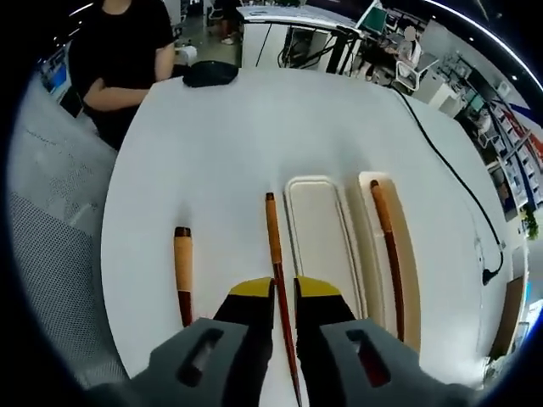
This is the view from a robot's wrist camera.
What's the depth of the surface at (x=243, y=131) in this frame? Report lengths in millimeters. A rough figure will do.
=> 205 millimetres
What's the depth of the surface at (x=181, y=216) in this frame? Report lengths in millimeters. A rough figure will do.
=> 151 millimetres
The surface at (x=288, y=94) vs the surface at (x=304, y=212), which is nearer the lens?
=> the surface at (x=304, y=212)
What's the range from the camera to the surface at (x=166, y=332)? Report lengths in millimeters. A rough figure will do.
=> 101 millimetres
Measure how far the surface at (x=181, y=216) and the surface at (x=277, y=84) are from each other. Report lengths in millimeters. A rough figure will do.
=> 261 millimetres
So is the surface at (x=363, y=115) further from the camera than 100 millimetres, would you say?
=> yep
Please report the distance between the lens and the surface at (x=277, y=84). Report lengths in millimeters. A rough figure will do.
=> 266 millimetres
